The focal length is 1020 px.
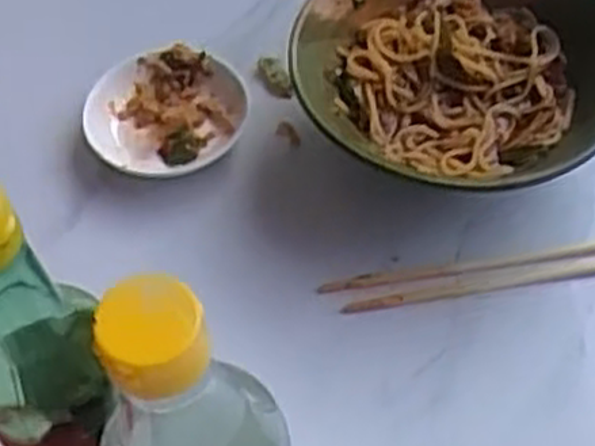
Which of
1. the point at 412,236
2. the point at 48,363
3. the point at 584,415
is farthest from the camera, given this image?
the point at 412,236

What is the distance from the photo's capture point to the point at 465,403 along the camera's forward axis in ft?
1.73

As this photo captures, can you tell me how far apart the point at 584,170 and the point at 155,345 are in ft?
1.11

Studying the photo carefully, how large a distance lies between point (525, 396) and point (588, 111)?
16.2cm

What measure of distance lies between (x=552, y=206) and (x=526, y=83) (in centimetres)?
7.9

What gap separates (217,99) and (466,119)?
0.16m

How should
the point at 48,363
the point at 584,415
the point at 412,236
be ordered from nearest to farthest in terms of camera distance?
the point at 48,363 < the point at 584,415 < the point at 412,236

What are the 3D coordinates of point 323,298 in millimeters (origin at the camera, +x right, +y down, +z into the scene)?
(14, 42, 563)

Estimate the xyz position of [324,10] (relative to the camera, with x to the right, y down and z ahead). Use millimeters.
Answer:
(16, -126, 606)

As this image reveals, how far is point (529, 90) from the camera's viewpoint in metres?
0.59

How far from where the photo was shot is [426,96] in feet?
1.95

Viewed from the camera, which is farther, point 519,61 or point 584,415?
point 519,61

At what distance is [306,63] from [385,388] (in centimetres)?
19.4

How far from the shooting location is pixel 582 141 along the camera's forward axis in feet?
1.80

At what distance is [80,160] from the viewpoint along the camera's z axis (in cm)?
62.6

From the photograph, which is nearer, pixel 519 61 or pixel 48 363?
pixel 48 363

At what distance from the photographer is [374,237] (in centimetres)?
58.1

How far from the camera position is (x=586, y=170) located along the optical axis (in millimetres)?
545

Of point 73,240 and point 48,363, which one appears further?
point 73,240

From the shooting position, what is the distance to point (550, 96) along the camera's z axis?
58.9 centimetres

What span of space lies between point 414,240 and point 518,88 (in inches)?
4.29

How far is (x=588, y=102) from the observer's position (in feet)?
1.86

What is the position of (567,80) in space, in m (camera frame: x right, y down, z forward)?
(0.159, -0.084, 0.595)
